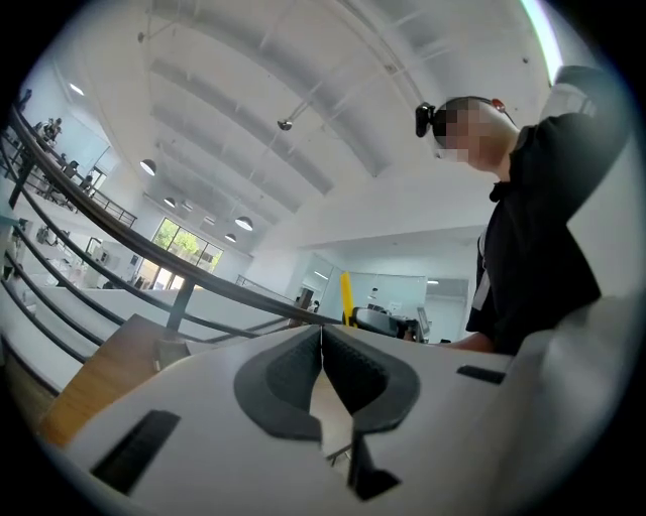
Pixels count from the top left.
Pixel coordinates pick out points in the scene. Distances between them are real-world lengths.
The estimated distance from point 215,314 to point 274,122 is 367 cm.
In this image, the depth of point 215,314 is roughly 197 cm.
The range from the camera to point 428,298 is 325 cm.
